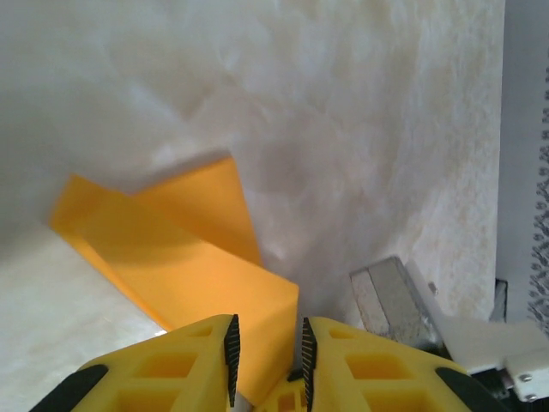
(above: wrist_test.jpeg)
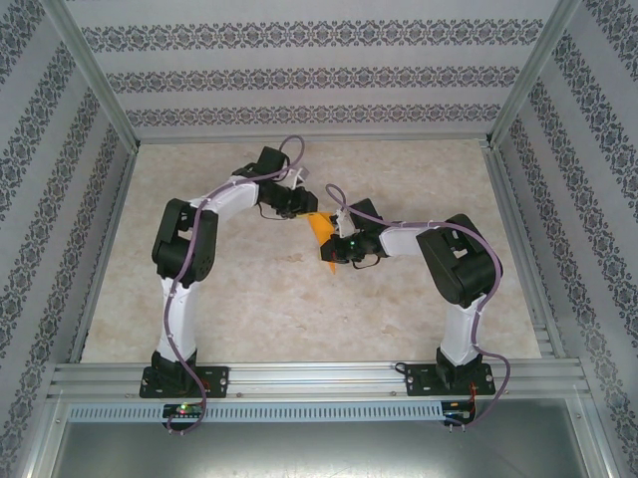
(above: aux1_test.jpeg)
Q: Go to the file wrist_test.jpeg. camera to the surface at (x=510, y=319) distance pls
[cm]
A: That's 66.7 centimeters.
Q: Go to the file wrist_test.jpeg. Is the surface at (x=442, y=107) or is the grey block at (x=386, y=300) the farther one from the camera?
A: The surface at (x=442, y=107) sits farther back.
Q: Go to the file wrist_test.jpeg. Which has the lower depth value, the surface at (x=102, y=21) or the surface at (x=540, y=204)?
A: The surface at (x=102, y=21), I think.
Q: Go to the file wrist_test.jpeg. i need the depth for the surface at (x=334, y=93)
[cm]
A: The depth is 20.5 centimeters.
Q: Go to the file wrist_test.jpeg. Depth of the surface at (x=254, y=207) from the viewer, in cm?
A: The depth is 17.0 centimeters.
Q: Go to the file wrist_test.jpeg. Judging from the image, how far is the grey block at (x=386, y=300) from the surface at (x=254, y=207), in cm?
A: It's about 7.5 centimeters.
